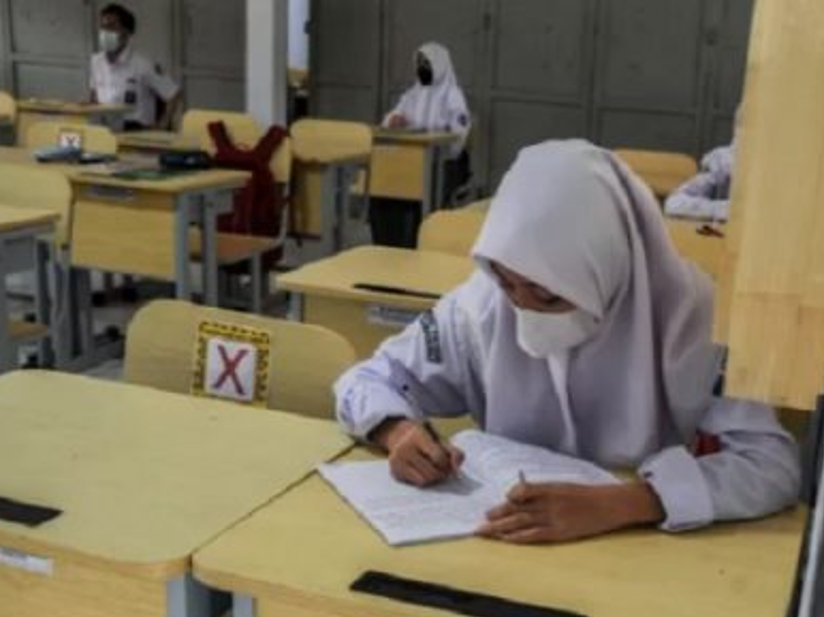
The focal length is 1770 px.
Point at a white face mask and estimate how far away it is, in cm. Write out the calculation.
Position in the image: (553, 331)
Edges: (517, 336), (598, 327)
Size in pixels = sqrt((598 - 517)**2 + (336 - 327)**2) = 81 px
Physical size ~ 9.5 cm
Depth = focal length * physical size / size in pixels = 1770 * 9.5 / 81 = 207.6 cm
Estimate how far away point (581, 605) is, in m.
1.737
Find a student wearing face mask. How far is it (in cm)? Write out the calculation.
Position in the image: (579, 364)
Edges: (468, 282), (780, 509)
Size in pixels = sqrt((780 - 468)**2 + (509 - 282)**2) = 386 px
Physical size ~ 44.8 cm
Depth = focal length * physical size / size in pixels = 1770 * 44.8 / 386 = 205.4 cm
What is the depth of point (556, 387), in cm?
212.7
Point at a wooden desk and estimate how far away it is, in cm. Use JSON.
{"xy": [116, 214], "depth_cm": 437.1}
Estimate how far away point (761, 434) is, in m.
2.013
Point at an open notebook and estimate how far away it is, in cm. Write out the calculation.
Position in the image: (453, 494)
Edges: (351, 504), (609, 472)
Size in pixels = sqrt((609 - 351)**2 + (504 - 472)**2) = 260 px
Physical size ~ 28.9 cm
Depth = focal length * physical size / size in pixels = 1770 * 28.9 / 260 = 196.7 cm
